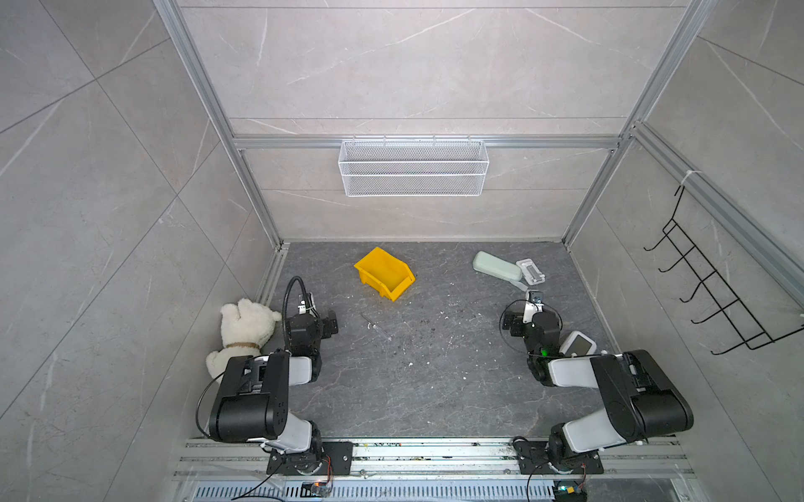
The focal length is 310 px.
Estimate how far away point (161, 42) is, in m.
0.696
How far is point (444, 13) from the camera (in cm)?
70.8
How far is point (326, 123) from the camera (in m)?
0.908
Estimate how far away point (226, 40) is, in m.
0.753
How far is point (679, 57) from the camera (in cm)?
76.1
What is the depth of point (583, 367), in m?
0.578
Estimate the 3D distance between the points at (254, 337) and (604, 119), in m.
1.215
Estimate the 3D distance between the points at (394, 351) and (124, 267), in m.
0.668
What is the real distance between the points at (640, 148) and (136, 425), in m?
1.455
